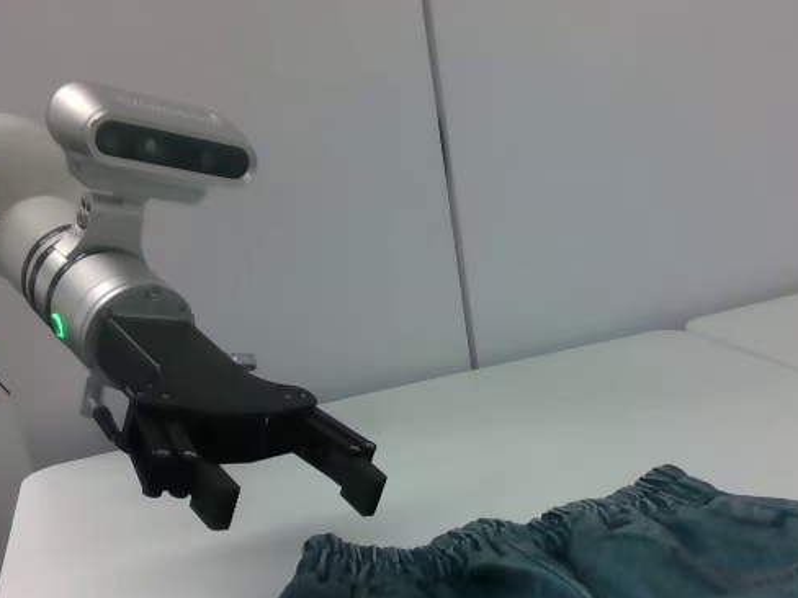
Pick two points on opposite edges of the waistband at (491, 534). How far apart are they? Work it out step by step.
Physical size ≈ 23.1 cm
Endpoints: (296, 574), (716, 490)
Size in pixels = sqrt((716 - 296)^2 + (574 - 490)^2) = 428 px
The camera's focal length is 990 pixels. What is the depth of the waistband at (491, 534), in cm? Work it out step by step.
Distance from the camera = focal length * physical size / size in pixels = 990 * 23.1 / 428 = 53.4 cm
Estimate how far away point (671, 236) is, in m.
0.939
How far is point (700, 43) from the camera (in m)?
0.896
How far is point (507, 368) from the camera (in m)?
0.897
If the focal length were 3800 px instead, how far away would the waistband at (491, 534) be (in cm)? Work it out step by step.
Distance from the camera = focal length * physical size / size in pixels = 3800 * 23.1 / 428 = 205.1 cm
